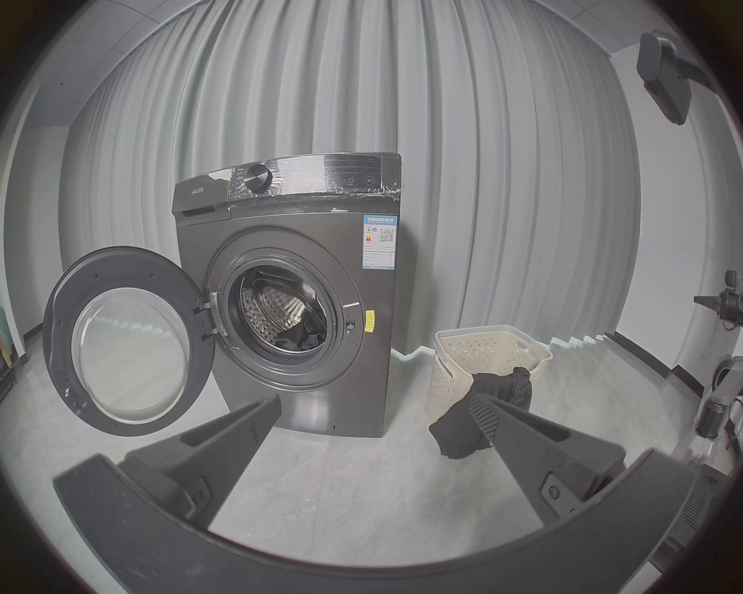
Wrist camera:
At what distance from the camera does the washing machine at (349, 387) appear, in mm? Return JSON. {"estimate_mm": 535}
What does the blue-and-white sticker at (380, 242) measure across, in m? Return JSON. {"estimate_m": 0.067}
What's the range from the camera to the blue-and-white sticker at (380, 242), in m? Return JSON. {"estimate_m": 0.405}
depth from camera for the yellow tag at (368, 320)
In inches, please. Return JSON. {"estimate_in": 18.2}
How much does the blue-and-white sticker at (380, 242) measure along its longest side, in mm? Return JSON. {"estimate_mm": 110}
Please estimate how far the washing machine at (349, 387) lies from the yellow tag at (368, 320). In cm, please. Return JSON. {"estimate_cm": 22.0}
